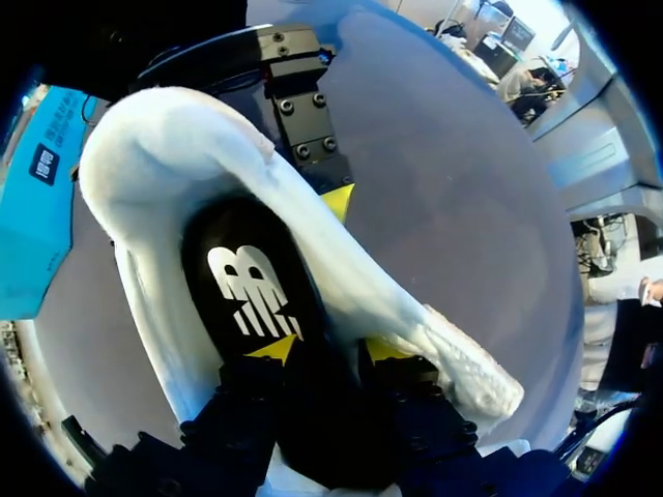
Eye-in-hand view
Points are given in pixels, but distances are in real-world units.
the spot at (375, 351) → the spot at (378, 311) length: 20mm
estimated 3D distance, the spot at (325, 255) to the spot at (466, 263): 142mm
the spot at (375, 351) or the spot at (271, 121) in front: the spot at (375, 351)
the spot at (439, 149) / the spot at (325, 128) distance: 142mm
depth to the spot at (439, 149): 167mm
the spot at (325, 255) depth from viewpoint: 68mm
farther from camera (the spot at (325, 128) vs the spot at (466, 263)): the spot at (466, 263)
